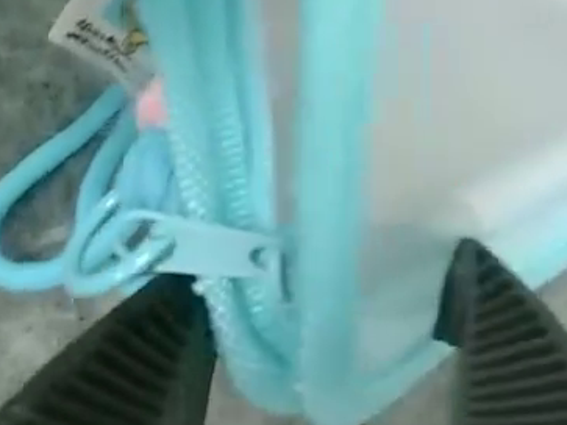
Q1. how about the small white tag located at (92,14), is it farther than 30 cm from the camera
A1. no

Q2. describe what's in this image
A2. A blurry close-up of a light-blue-trimmed zip pouch with a pale panel, a blue zipper pull, a looped blue cord and a white tag, between two black ribbed gripper fingers over a mottled grey surface.

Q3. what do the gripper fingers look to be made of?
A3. Black ribbed rubber or plastic

